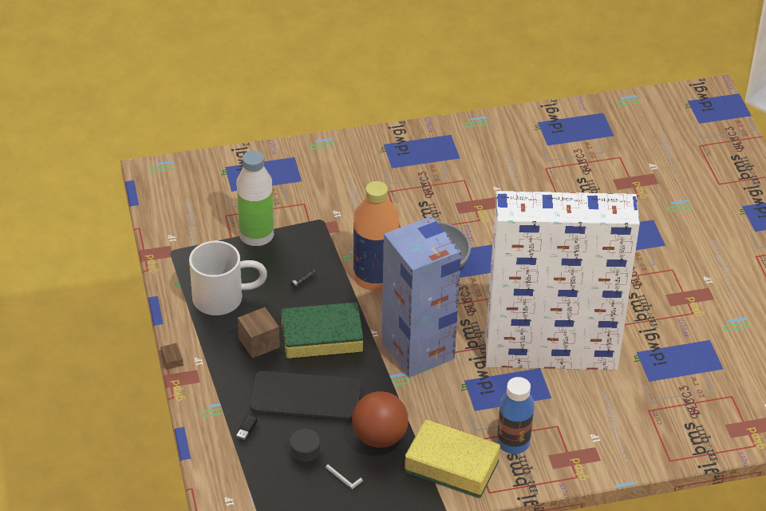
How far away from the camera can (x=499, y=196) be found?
98.87 inches

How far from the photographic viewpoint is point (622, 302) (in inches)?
101.68

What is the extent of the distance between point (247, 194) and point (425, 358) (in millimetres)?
357

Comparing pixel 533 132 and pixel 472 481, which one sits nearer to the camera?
pixel 472 481

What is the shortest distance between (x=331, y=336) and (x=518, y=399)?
12.11 inches

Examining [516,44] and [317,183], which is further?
[516,44]

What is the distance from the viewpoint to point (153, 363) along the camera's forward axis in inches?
143.10

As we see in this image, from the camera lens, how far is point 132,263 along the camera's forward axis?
3818mm

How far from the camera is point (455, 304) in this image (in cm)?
260.8

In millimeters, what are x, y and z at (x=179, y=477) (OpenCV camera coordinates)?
(-359, 393, 3445)

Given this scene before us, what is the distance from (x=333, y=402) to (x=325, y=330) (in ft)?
0.38

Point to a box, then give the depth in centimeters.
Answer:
(420, 295), 255.7 centimeters

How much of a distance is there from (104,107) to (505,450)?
183.8cm

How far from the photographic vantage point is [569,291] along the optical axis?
2569 mm

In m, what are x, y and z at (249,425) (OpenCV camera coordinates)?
(-0.178, 0.226, 2.586)

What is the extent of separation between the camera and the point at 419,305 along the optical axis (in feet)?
8.43

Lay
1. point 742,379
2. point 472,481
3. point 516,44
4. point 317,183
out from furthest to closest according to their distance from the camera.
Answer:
point 516,44
point 317,183
point 742,379
point 472,481

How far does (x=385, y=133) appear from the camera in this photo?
9.902ft

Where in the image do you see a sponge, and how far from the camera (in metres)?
(321, 330), 2.684 metres
